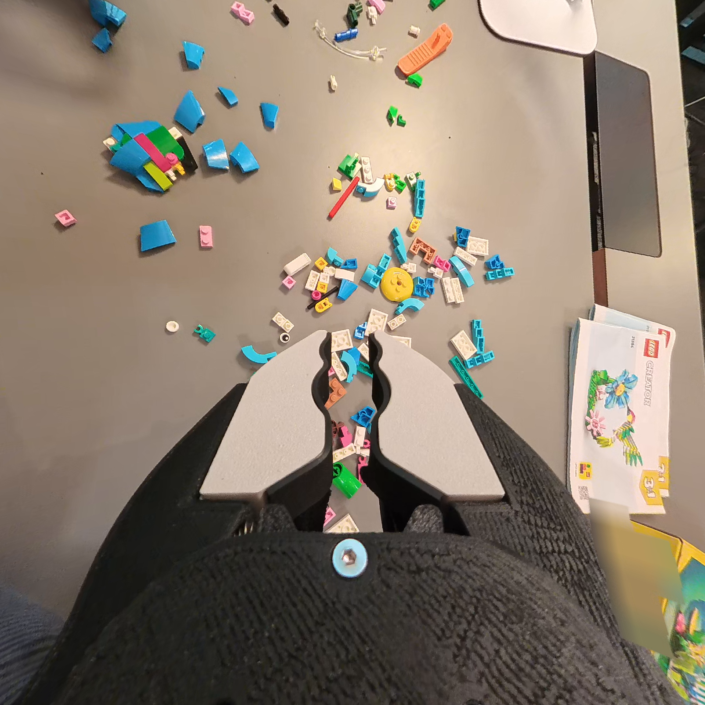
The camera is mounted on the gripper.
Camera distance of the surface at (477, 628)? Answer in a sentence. Looking through the camera, the surface at (477, 628) is about 4.2 centimetres away.
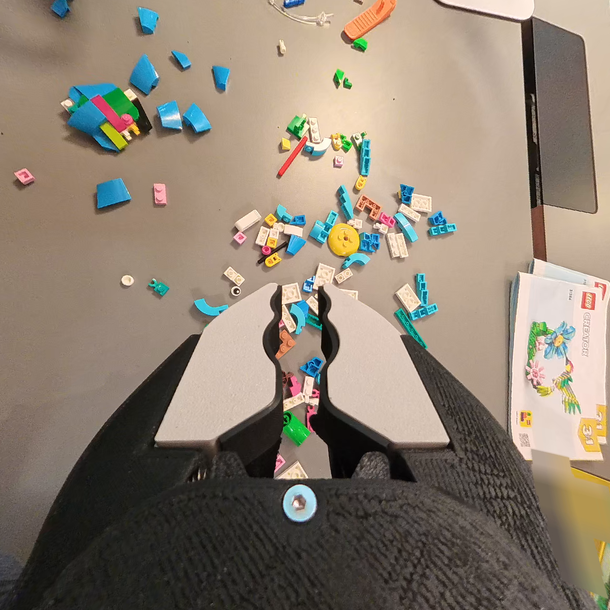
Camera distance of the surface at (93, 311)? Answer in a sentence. Looking through the camera, the surface at (93, 311) is about 21.1 centimetres away.
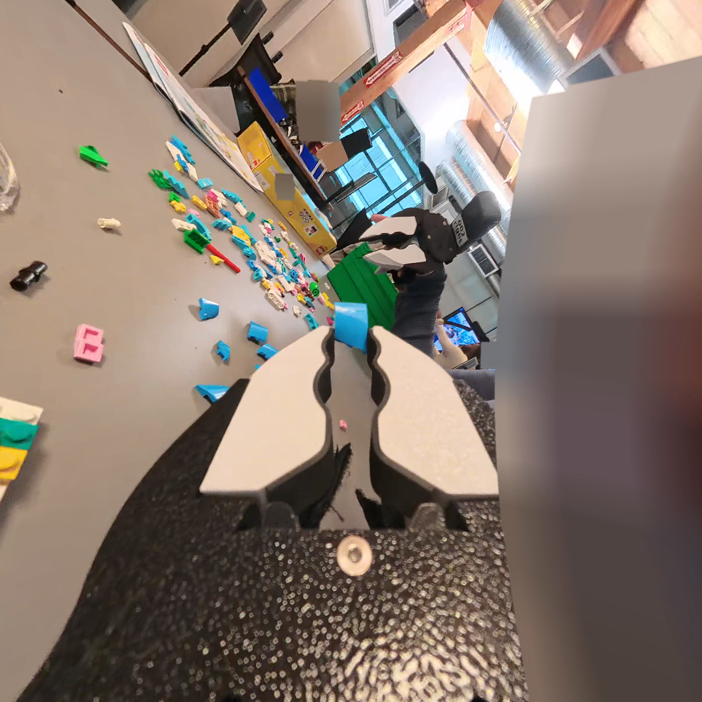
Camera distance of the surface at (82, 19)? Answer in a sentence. Looking through the camera, the surface at (82, 19) is about 29.4 centimetres away.
